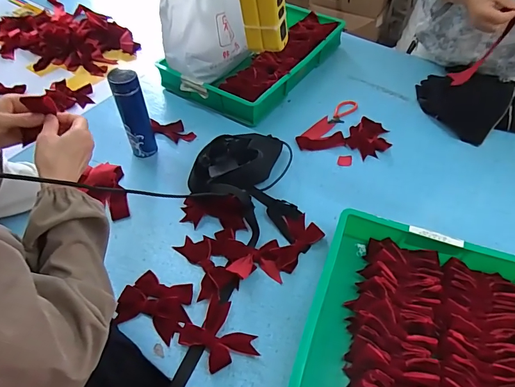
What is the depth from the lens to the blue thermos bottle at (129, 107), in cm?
89.8
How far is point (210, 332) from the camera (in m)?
0.656
